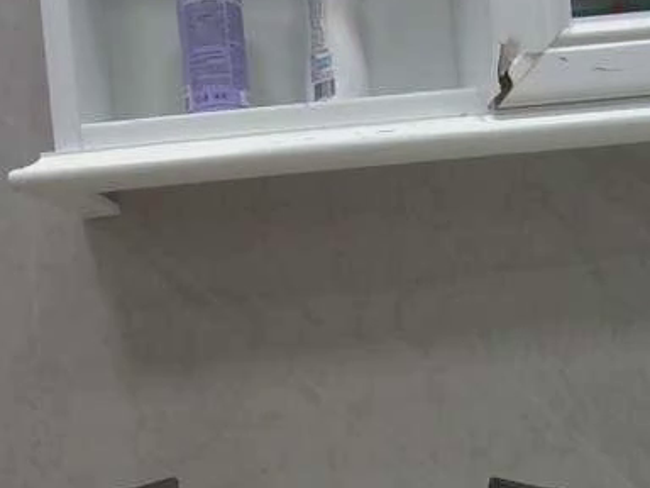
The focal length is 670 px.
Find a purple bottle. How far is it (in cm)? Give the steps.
Position in the image: (212, 27)
Opposite edges: (180, 27), (242, 22)
Size in pixels = sqrt((242 - 180)**2 + (27 - 22)**2) = 62 px
Actual size ~ 4.2 cm
Depth = focal length * actual size / size in pixels = 670 * 4.2 / 62 = 45.4 cm
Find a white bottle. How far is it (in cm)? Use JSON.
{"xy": [334, 16], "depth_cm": 46.5}
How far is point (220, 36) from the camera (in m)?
0.440
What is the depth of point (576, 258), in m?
0.523
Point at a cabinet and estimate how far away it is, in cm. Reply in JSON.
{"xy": [264, 134], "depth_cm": 41.1}
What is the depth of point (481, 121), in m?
0.405
